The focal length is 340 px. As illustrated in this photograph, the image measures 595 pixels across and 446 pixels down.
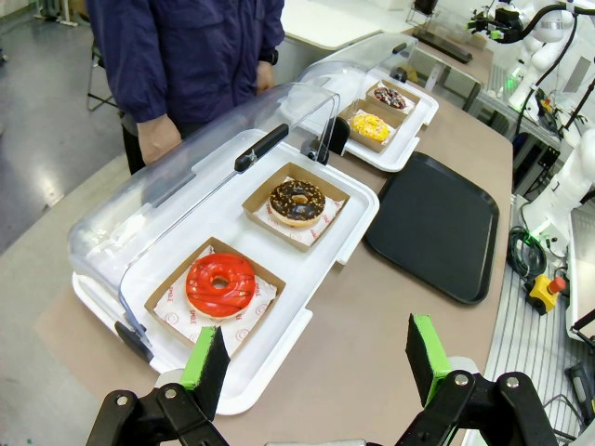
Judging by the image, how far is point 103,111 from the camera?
1859 millimetres

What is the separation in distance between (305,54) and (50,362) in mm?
1555

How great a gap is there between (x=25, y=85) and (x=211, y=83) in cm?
263.4

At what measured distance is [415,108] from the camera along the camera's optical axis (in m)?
0.907

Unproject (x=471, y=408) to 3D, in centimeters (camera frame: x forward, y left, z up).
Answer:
(8.7, -5.6, -5.8)

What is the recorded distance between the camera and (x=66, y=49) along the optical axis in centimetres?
239.9

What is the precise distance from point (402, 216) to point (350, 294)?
0.710ft

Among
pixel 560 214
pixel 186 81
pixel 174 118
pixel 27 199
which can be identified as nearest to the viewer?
pixel 186 81

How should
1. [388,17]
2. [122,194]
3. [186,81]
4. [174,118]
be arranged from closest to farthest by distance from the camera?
1. [122,194]
2. [186,81]
3. [174,118]
4. [388,17]

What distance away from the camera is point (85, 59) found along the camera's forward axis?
2.292 m

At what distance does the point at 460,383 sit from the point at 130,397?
102 millimetres

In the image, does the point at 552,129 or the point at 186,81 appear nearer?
the point at 186,81

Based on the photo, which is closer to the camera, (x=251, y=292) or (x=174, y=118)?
(x=251, y=292)

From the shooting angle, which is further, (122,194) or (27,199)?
(27,199)

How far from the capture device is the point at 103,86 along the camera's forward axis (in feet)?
6.678

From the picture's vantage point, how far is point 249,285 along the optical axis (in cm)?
43.9

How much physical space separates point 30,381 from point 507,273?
1.670 m

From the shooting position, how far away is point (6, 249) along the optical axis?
1185 millimetres

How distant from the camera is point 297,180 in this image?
0.608m

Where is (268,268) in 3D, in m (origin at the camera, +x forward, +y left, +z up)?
(0.493, 0.043, -0.059)

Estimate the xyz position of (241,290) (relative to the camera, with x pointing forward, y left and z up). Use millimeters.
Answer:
(430, 73, -81)

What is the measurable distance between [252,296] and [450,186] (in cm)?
53.5

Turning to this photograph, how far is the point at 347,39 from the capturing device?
1175mm
